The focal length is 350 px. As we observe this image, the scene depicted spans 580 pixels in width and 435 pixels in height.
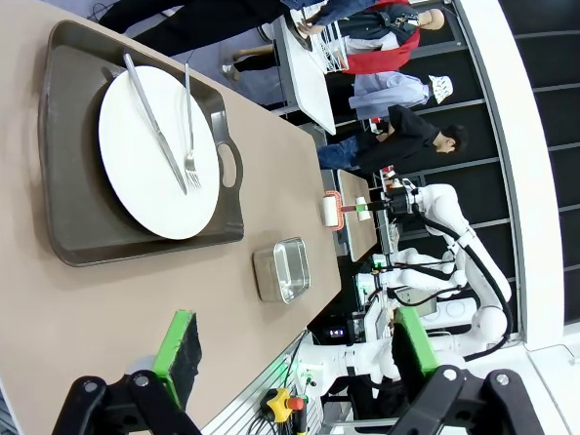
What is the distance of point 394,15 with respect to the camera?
6.944ft

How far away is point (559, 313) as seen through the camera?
9.659 feet

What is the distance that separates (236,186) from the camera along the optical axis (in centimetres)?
66.5

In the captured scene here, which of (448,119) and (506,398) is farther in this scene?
(448,119)

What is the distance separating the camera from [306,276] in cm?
84.2

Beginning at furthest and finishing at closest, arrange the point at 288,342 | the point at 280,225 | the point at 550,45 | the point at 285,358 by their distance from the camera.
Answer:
the point at 550,45
the point at 285,358
the point at 280,225
the point at 288,342

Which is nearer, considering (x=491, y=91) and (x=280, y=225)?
(x=280, y=225)

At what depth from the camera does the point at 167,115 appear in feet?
1.649

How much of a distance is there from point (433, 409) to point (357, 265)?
2183 mm

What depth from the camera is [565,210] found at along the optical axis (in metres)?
2.949

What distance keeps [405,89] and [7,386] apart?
117.92 inches

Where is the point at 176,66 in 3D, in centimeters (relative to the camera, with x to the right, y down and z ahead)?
(-19.2, -25.4, 54.1)

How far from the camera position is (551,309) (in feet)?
9.804

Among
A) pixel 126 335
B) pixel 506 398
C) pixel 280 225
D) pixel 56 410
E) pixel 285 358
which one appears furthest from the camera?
pixel 285 358

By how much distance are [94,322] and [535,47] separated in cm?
440.7

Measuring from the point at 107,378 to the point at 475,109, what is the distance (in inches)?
161.72

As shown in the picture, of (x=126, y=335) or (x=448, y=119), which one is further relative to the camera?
(x=448, y=119)

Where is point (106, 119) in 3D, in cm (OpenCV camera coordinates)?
(-22.2, -11.9, 38.1)

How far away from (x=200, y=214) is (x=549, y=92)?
4024 millimetres

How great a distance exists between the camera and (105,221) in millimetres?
385

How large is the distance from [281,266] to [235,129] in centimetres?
32.2

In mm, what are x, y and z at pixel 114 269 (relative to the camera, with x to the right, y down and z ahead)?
(-209, 62, 385)

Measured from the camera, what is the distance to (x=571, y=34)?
8.936 ft
